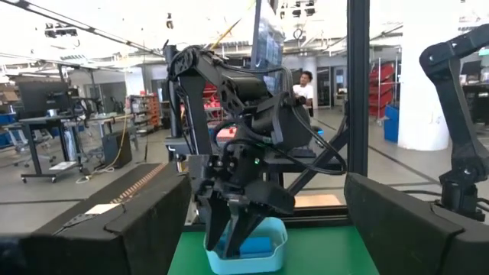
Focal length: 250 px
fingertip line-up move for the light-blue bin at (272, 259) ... right 1.4 inches, then down 11.6 inches
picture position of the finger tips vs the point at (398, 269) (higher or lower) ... higher
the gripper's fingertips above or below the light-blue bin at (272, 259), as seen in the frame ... above
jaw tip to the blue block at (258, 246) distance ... 16.3 inches
